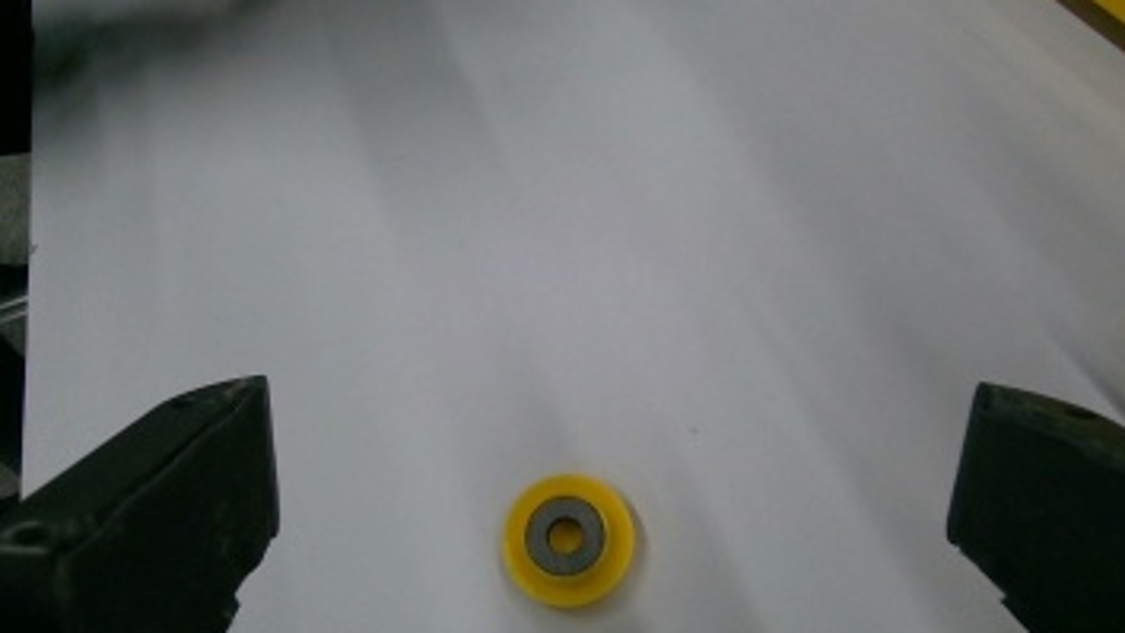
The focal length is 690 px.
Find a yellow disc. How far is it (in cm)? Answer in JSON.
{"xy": [579, 590], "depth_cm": 15.0}
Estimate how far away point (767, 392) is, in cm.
17.0
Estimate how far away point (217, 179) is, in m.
0.238
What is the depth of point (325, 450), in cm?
18.1
